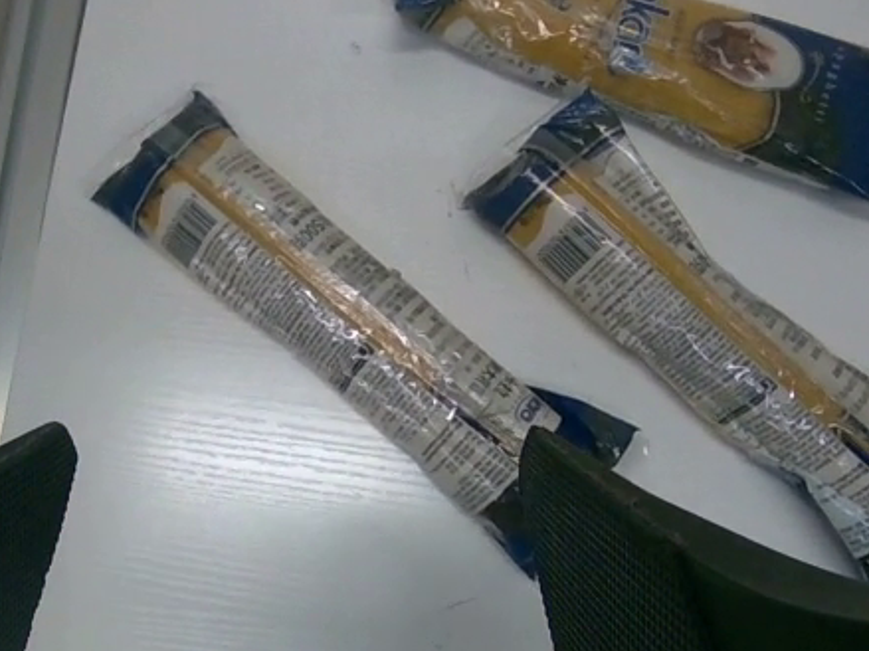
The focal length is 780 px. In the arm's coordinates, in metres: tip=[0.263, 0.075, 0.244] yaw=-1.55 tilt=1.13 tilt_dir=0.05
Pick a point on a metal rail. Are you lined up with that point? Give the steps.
Metal rail: pixel (16, 206)
Where the gripper would land if it went straight down: (336, 503)
Offset right in the image ≈ -0.179 m
Offset up in the image ≈ 0.160 m
Image right, in the arm's axes = (cos(yaw), sin(yaw)) = (cos(-1.55), sin(-1.55)) = (0.021, -1.000)
Image up, in the arm's axes = (-sin(yaw), cos(yaw)) = (1.000, 0.021)
Move = offset right × image right + offset up × image up = -0.179 × (0.021, -1.000) + 0.160 × (1.000, 0.021) = (0.156, 0.182) m
New position = tip + move = (0.263, 0.075) + (0.156, 0.182) = (0.419, 0.257) m
Length of the move = √(0.156² + 0.182²) = 0.240 m
Lined up (within 0.02 m)? 0.240 ≥ 0.02, so no
